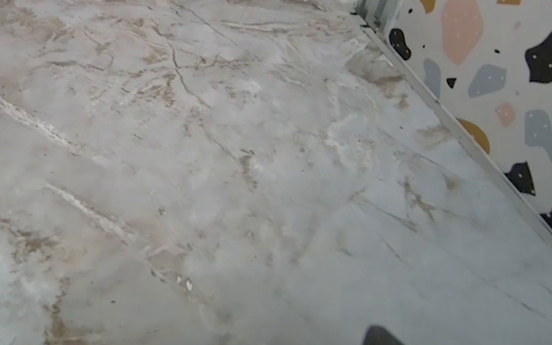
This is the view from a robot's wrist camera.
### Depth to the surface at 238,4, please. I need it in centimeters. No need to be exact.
~46 cm

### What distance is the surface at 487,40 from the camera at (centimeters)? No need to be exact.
~41 cm

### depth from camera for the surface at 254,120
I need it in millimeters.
~319 mm

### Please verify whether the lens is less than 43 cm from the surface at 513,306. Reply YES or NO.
YES

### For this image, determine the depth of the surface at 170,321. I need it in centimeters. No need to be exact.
~20 cm

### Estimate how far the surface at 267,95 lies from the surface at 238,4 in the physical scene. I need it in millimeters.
~167 mm

